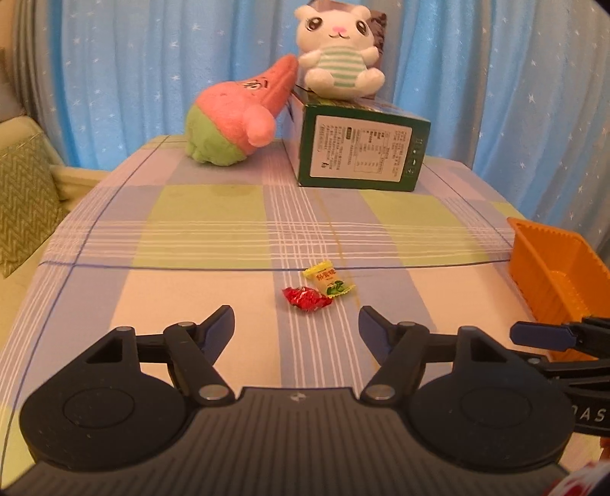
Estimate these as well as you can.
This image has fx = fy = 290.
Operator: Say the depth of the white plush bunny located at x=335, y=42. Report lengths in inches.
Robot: 13.4 inches
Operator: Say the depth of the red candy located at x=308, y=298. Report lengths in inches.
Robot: 9.3 inches
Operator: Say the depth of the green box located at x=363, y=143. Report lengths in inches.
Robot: 15.6 inches
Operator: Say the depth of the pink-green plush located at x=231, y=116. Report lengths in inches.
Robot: 15.8 inches
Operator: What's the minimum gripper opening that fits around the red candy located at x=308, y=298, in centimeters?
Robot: 2.0 centimeters
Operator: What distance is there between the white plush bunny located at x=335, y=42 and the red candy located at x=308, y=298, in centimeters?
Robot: 35.8 centimeters
